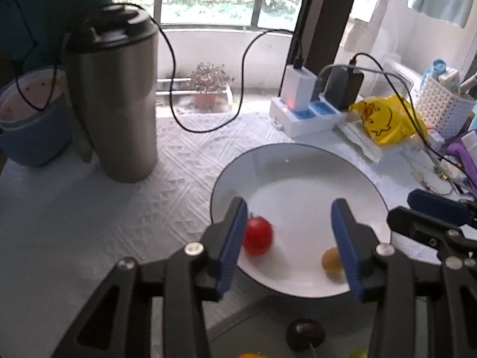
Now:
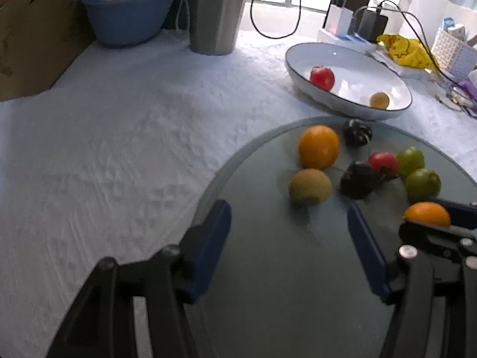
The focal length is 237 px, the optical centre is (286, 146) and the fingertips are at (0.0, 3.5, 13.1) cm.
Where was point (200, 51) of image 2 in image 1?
[112, 176]
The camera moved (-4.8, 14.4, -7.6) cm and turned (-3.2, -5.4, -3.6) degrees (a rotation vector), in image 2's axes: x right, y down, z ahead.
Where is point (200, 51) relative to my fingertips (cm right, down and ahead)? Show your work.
In image 1: (112, 176)
Lens distortion: too large to triangulate
Depth by eye: about 29.7 cm
Right of the camera: about -12.1 cm
Down from the camera: about -13.3 cm
Offset = (right, down, depth) - fingertips = (-12.1, -13.3, 29.7) - (0.0, 3.5, 13.1) = (-12.1, -16.8, 16.6) cm
Between the fingers? no
